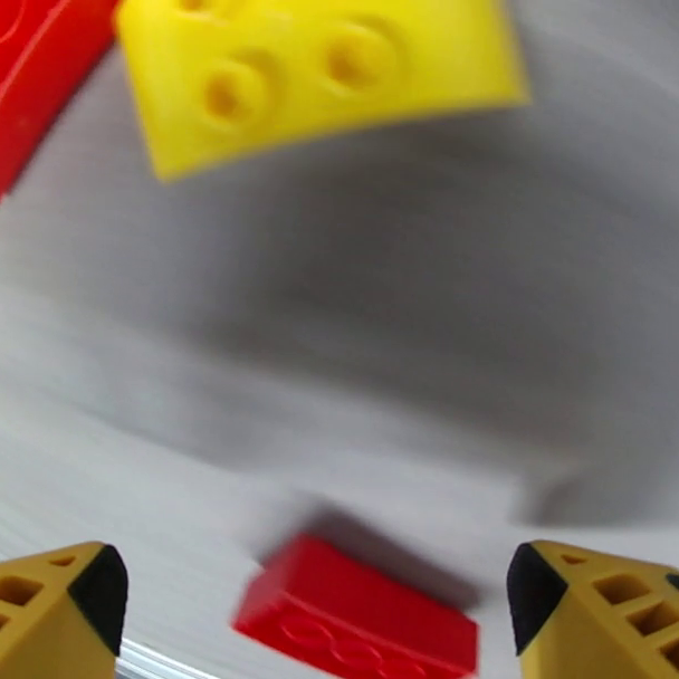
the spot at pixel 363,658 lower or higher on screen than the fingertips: lower
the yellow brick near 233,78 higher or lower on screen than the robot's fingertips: higher
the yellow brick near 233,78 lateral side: left
